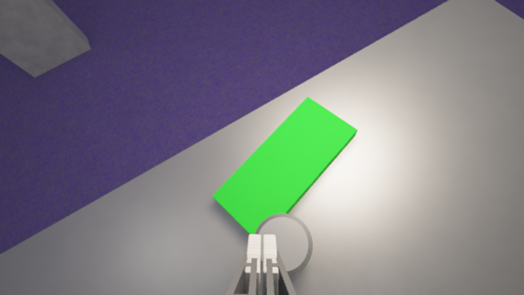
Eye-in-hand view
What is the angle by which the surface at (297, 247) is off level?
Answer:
0°
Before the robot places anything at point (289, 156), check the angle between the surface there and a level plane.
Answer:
0°
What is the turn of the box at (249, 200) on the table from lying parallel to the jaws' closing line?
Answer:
48°
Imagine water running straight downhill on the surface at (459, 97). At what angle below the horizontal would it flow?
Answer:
0°
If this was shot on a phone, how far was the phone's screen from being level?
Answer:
25°
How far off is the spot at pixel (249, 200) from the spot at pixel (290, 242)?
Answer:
14 centimetres
